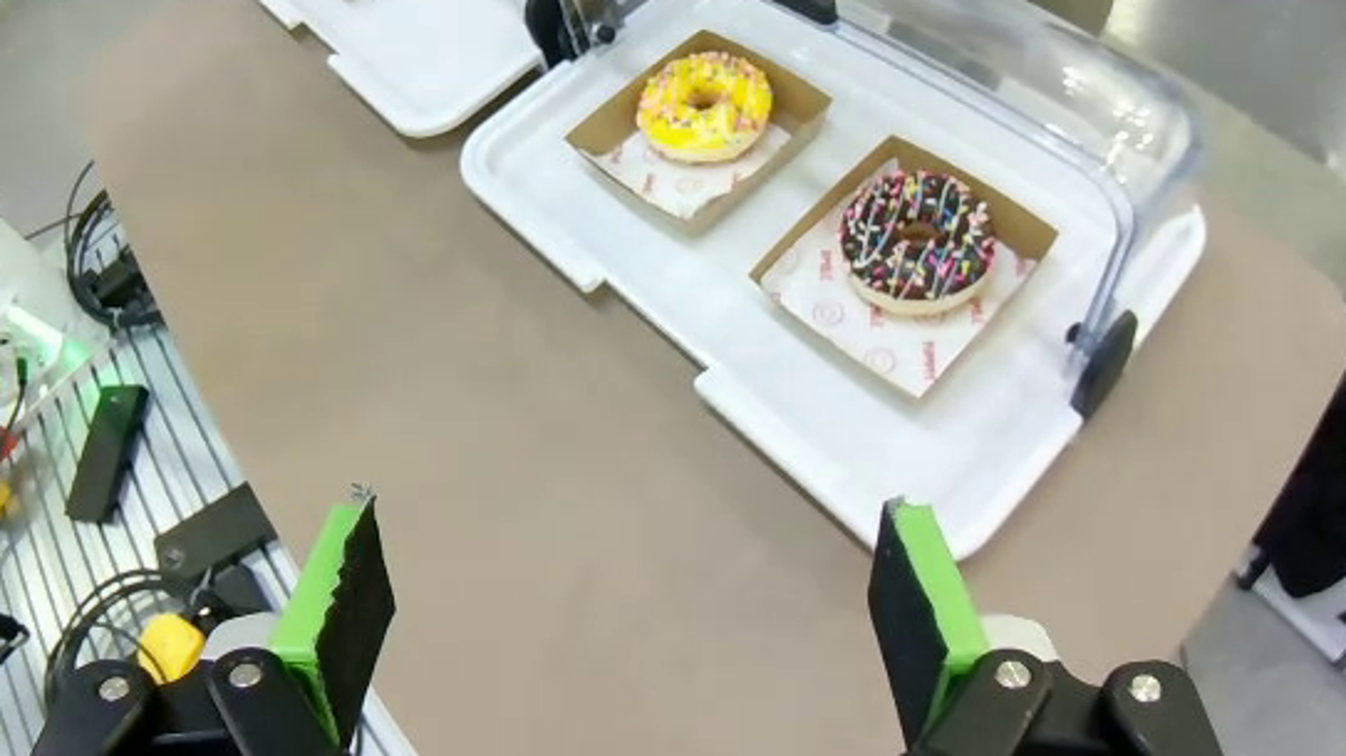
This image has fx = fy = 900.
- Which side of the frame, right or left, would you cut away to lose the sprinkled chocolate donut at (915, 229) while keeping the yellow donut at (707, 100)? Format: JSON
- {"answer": "right"}
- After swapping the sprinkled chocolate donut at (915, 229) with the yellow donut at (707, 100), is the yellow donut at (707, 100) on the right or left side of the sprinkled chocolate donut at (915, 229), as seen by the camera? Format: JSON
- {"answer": "right"}
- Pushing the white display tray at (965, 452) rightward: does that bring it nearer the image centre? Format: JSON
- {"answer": "no"}
